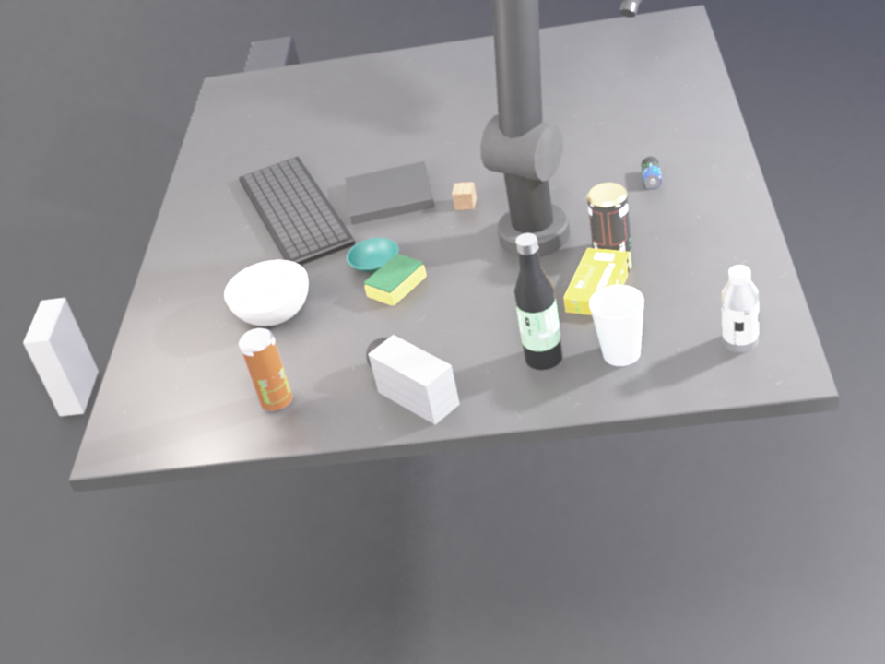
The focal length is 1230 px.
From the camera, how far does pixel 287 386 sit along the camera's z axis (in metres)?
1.95

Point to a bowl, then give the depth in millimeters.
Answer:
[371,254], 2245 millimeters

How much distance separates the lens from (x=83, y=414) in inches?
134.15

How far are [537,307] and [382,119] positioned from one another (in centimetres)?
92.3

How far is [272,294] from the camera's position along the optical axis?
219.3cm

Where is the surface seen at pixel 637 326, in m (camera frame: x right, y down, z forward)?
(0.294, -0.009, 1.865)

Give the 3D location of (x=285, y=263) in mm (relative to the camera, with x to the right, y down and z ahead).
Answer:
(-277, -121, 2175)

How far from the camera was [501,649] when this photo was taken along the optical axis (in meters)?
2.58

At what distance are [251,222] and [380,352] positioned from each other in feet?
2.03

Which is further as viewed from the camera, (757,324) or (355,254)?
(355,254)

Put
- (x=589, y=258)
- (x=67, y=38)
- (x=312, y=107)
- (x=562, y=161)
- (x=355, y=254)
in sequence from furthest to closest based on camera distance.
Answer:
(x=67, y=38), (x=312, y=107), (x=562, y=161), (x=355, y=254), (x=589, y=258)

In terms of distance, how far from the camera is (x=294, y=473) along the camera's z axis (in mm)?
3092

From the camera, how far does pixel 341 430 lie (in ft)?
6.25

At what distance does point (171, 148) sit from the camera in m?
4.50

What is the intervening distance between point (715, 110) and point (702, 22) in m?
0.38

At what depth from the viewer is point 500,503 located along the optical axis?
9.514 feet

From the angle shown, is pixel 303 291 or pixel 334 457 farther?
pixel 303 291

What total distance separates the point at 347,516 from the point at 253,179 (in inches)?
35.03
